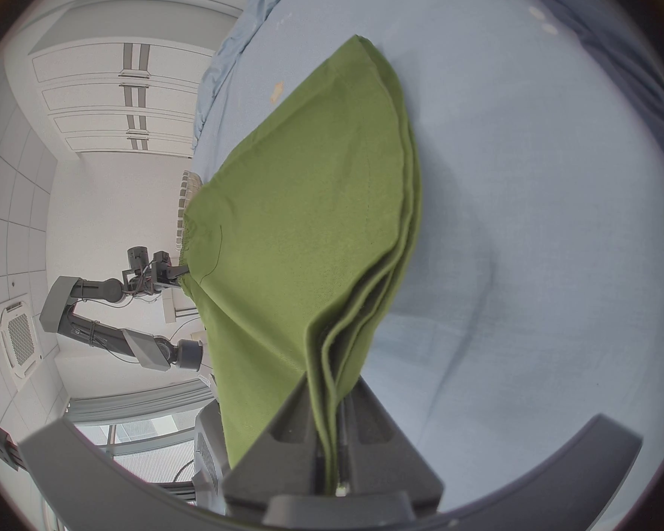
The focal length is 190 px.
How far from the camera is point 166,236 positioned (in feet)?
7.73

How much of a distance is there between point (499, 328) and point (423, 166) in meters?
0.09

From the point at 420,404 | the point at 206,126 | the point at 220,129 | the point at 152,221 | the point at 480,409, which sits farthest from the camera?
the point at 152,221

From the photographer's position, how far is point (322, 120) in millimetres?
127

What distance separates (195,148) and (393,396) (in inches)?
60.69

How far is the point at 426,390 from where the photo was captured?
9.3cm

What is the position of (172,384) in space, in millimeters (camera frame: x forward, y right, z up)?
(2400, -2736, -2039)

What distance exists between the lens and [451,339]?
0.281 feet

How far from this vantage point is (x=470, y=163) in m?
0.08

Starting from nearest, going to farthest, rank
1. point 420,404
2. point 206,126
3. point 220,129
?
point 420,404 < point 220,129 < point 206,126

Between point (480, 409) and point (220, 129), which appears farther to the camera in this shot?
point (220, 129)

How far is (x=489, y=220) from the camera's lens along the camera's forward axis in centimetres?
7.3

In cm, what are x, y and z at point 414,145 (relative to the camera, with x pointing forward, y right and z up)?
(9.1, 4.5, 6.5)

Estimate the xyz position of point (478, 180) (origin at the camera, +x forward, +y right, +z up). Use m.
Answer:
(0.074, 0.069, 0.040)

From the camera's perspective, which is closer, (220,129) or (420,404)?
(420,404)

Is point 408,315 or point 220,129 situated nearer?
point 408,315

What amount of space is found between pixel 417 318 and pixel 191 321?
3.98m

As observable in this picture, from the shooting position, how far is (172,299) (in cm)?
258.0

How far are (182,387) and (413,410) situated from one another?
160.75 inches

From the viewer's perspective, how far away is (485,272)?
0.07 m

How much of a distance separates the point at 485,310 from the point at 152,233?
3470 millimetres

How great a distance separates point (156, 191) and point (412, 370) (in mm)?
3158

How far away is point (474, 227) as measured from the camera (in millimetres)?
78
